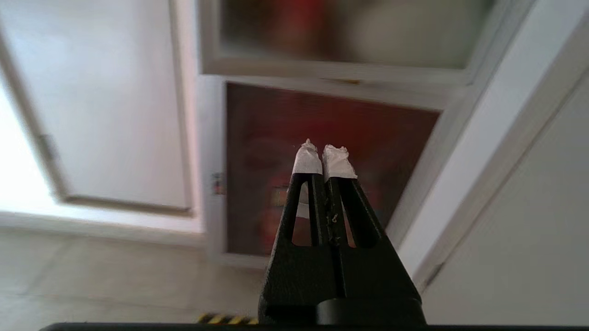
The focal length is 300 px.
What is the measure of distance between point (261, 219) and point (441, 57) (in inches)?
27.04

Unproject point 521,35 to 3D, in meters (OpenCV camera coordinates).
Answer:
(0.459, -0.268, 0.598)

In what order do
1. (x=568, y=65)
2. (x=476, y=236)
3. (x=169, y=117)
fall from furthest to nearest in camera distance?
(x=169, y=117) > (x=476, y=236) > (x=568, y=65)

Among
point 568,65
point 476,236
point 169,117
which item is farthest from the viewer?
point 169,117

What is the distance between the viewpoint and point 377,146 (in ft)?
2.655

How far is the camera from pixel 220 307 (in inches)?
45.21

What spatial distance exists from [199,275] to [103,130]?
2.225 ft

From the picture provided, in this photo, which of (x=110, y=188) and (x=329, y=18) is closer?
(x=329, y=18)

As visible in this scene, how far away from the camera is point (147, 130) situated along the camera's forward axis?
104.0 cm

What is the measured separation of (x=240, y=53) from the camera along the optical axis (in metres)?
0.531

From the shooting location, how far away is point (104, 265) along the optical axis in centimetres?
121.6

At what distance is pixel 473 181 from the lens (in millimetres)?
698

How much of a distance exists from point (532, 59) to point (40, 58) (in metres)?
1.284

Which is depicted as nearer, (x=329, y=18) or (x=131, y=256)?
(x=329, y=18)

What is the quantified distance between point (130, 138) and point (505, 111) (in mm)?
1124

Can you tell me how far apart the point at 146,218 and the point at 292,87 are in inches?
36.71

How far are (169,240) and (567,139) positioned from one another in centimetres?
137.2

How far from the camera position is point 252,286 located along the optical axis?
4.026ft

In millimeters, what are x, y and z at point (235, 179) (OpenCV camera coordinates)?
(-178, 37, 884)

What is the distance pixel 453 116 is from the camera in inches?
29.46

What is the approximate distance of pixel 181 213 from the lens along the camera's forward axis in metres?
1.260

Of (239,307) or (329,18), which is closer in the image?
(329,18)

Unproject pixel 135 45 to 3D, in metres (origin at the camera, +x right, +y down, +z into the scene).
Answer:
(-0.473, -0.357, 0.872)
